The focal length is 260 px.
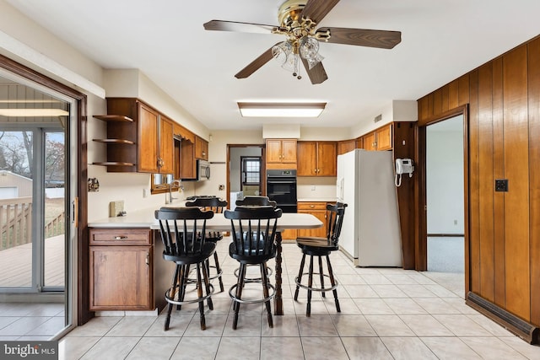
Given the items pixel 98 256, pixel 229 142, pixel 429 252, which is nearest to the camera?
pixel 98 256

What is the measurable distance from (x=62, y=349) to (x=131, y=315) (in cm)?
53

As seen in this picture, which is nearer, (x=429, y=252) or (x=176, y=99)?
(x=176, y=99)

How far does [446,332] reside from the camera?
7.07ft

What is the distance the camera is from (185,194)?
4.89 meters

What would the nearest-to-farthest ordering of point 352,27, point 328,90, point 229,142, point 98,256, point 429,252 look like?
point 352,27
point 98,256
point 328,90
point 429,252
point 229,142

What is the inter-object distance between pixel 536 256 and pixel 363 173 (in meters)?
2.02

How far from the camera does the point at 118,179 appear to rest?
2754 mm

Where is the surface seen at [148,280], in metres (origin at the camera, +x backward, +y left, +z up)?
(-2.33, 1.11, -0.91)

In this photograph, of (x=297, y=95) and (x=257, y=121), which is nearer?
(x=297, y=95)

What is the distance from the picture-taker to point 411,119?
11.8 ft

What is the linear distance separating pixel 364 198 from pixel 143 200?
10.0 ft

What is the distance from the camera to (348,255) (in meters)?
4.06

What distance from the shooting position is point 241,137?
222 inches

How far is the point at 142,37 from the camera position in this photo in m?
2.04

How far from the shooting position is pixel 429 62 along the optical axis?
2.46 meters

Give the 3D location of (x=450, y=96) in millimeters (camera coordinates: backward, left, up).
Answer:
(-2953, -2093, 966)

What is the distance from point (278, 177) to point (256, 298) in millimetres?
2872

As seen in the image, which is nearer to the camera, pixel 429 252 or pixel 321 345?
pixel 321 345

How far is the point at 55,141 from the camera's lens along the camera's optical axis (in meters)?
2.22

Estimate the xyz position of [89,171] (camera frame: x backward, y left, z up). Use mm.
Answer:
(-2342, 1652, 77)

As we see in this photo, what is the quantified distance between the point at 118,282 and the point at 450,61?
372 centimetres

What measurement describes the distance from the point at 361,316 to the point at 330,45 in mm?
2445
